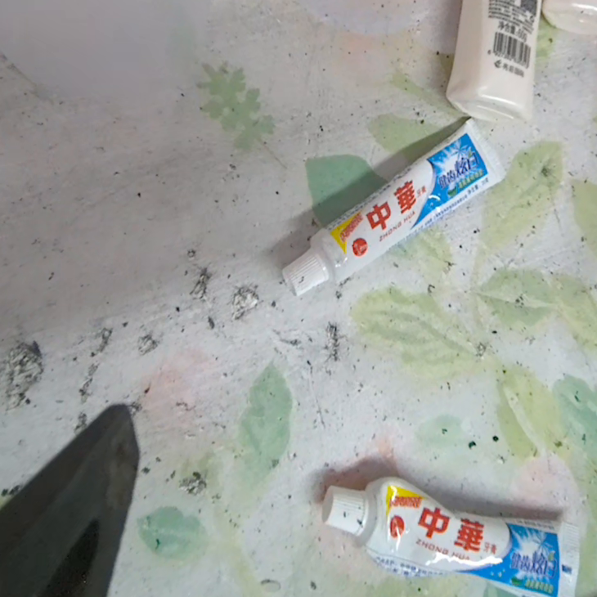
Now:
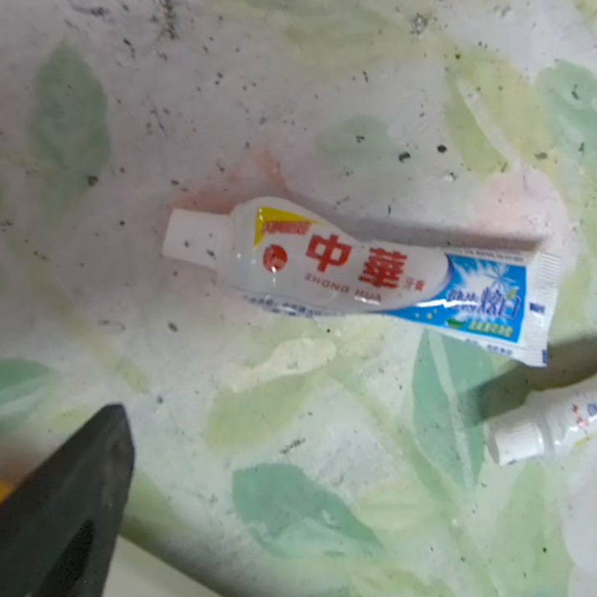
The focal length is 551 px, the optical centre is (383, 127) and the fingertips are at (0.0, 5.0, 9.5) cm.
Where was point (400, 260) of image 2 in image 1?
[480, 528]
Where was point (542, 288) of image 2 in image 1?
[569, 552]
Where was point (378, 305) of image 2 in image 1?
[466, 565]
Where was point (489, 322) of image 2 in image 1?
[538, 580]
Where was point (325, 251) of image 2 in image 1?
[432, 521]
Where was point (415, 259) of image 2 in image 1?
[488, 527]
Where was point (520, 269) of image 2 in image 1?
[554, 536]
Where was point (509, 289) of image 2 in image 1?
[549, 553]
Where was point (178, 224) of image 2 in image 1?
[338, 499]
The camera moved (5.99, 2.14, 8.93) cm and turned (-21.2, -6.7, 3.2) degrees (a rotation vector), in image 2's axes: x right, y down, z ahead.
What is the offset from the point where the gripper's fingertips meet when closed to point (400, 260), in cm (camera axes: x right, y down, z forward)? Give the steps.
In image 1: (480, 528)
Lens distortion: small
Without the rotation = (480, 528) rotated by (21.2, 6.7, -3.2) degrees = (541, 273)
Shift in x = 541 - 400 = 141 px
Pixels from centre = 541 - 383 = 158 px
Depth = (focal length * move right - pixels from centre * move ahead) / shift = (551 * 5.99 - 158 * 8.93) / 141 = (3300.49 - 1410.94) / 141 = 1889.55 / 141 = 13.4 cm
Right of the camera: about 0.4 cm
Down from the camera: about 3.0 cm
From the fingertips = (right, down, depth) - fingertips = (0.4, 3.0, 13.4) - (0.0, 5.0, 9.5) = (0.4, -2.0, 3.9) cm
Between the fingers? no
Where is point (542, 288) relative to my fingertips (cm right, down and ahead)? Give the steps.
In image 1: (569, 552)
Lens distortion: small
Without the rotation = (569, 552) rotated by (21.2, 6.7, -3.2) degrees = (619, 290)
Shift in x = 619 - 542 = 77 px
Pixels from centre = 619 - 383 = 236 px
Depth = (focal length * move right - pixels from centre * move ahead) / shift = (551 * 5.99 - 236 * 8.93) / 77 = (3300.49 - 2107.48) / 77 = 1193.01 / 77 = 15.5 cm
Right of the camera: about 4.5 cm
Down from the camera: about 4.3 cm
From the fingertips = (right, down, depth) - fingertips = (4.5, 4.3, 15.5) - (0.0, 5.0, 9.5) = (4.5, -0.7, 6.0) cm
Between the fingers? no
